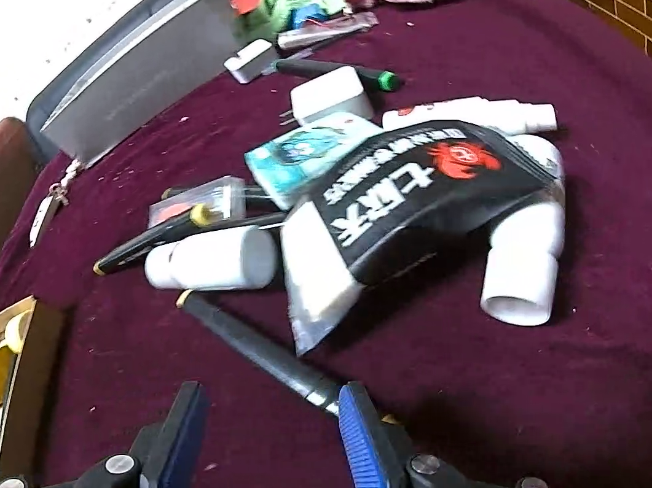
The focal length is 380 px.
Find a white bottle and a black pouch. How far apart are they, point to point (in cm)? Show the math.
White bottle: pixel (216, 262), depth ≈ 19.5 cm
Black pouch: pixel (419, 190), depth ≈ 12.6 cm
Gap in the image plane ≈ 8.4 cm
Depth gap = 19.5 - 12.6 = 6.9 cm
Total distance = √(gap in the image plane² + depth gap²) = √(8.4² + 6.9²) = 10.9 cm
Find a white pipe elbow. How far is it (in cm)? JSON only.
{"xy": [530, 258], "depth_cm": 11.5}
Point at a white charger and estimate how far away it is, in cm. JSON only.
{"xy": [330, 98], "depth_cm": 22.4}
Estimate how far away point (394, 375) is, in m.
0.150
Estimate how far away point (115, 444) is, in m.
0.216
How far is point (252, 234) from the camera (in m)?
0.193
